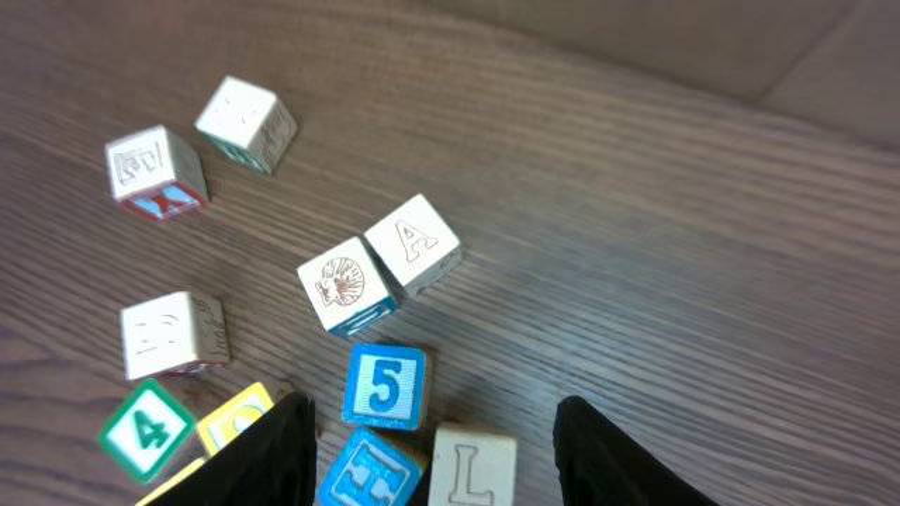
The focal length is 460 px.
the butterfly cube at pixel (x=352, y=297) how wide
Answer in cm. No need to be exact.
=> around 3 cm
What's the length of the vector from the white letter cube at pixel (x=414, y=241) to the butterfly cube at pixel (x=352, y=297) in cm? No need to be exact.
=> around 3 cm
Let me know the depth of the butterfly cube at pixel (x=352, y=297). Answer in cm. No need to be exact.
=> around 19 cm
